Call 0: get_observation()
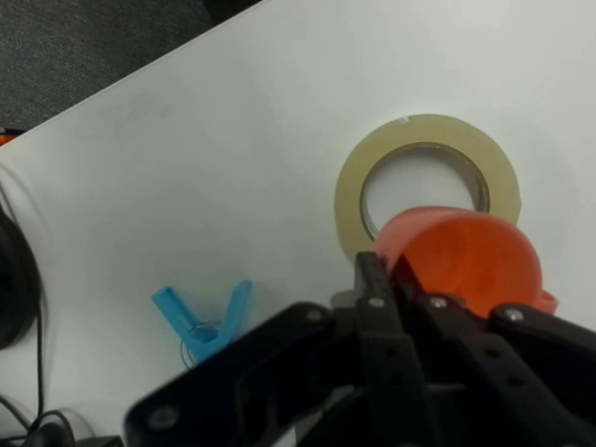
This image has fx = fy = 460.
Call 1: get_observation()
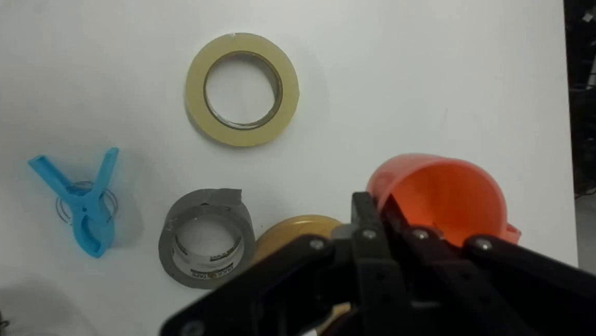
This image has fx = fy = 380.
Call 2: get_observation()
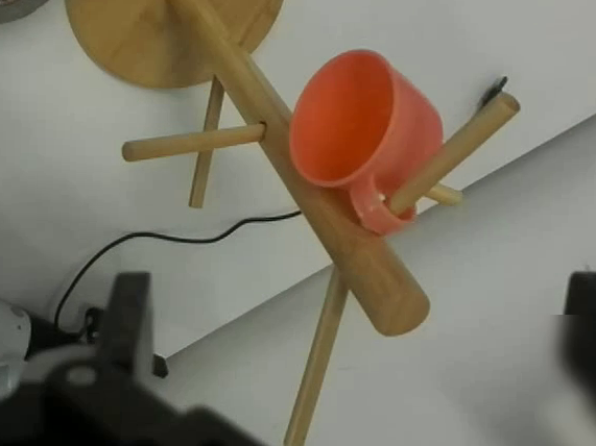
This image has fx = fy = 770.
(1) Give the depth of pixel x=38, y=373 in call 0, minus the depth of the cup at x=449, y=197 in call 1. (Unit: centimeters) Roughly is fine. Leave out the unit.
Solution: 24
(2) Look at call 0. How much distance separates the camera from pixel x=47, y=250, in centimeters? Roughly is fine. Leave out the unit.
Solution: 40
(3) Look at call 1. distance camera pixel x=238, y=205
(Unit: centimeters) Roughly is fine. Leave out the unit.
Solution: 41
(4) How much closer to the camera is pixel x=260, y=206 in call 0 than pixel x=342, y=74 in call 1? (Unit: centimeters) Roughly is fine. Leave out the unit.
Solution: 8
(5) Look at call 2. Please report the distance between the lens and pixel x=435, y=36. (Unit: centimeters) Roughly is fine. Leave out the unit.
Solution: 67
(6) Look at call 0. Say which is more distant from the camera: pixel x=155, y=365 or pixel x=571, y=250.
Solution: pixel x=155, y=365
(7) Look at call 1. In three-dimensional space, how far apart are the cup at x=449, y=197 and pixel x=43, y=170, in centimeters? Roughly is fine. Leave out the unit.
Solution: 38
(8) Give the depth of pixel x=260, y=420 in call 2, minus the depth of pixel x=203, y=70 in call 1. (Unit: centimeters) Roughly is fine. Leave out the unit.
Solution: 33
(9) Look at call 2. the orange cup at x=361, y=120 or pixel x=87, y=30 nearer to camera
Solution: orange cup at x=361, y=120
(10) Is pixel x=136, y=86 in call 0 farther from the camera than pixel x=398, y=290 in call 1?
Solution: yes
